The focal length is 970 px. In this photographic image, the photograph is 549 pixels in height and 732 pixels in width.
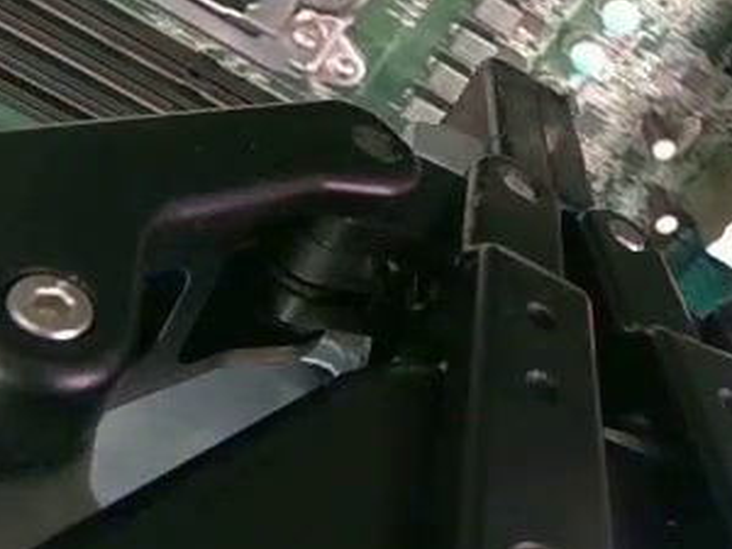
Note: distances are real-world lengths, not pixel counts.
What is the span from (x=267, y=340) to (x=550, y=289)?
0.106 ft

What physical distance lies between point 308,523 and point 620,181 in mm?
193

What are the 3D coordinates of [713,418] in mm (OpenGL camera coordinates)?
(32, -13, -88)

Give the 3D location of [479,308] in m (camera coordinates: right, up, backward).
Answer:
(0.011, -0.003, -0.089)

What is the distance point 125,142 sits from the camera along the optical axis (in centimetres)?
9.2

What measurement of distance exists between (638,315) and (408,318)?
0.03 m

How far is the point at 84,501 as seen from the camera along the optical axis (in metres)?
0.07

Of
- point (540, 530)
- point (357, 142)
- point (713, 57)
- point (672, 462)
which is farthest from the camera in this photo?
point (713, 57)

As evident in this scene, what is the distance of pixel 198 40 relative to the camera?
0.766 feet

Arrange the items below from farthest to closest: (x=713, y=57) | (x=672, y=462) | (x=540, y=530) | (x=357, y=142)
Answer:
(x=713, y=57), (x=357, y=142), (x=672, y=462), (x=540, y=530)

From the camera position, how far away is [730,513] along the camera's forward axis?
0.258 feet

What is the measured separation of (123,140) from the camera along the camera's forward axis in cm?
9.2

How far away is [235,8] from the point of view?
0.22 m

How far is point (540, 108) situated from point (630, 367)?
5.7 cm

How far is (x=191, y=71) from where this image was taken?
9.33 inches

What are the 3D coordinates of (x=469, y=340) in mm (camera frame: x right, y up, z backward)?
(9, -6, -86)

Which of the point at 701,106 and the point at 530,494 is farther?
the point at 701,106

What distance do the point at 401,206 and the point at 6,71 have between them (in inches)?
6.48

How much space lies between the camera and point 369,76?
0.23 meters

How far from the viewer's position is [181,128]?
9.8 centimetres

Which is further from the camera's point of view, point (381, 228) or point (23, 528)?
point (381, 228)

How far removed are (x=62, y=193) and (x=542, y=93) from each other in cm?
8.9

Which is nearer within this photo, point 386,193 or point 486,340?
point 486,340
